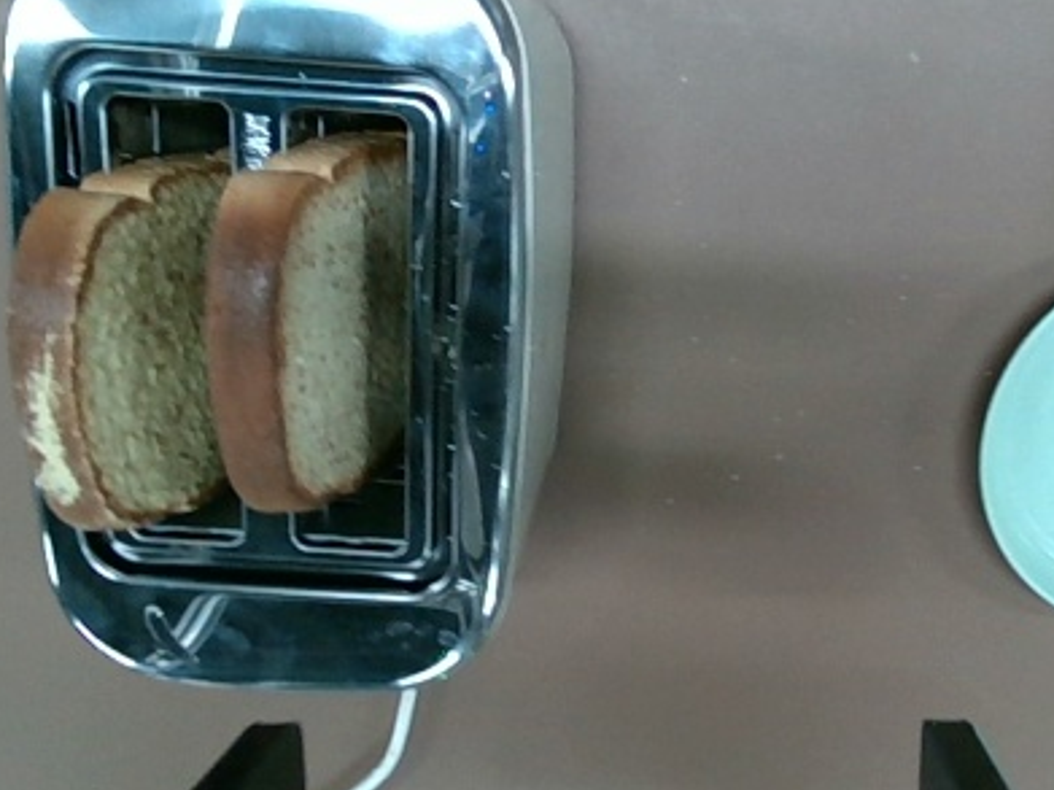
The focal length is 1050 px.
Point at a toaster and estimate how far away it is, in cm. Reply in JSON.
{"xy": [238, 20], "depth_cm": 28.8}
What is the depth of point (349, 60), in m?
0.292
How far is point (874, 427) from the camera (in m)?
0.519
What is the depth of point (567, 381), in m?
0.509
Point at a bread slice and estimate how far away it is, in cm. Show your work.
Pixel: (311, 235)
Edge pixels: (307, 144), (307, 508)
Span in pixels = 508 - 144 = 364 px
Physical span ≈ 10.3 cm
Distance from the camera = focal length * physical span / span in pixels = 1050 * 10.3 / 364 = 29.7 cm
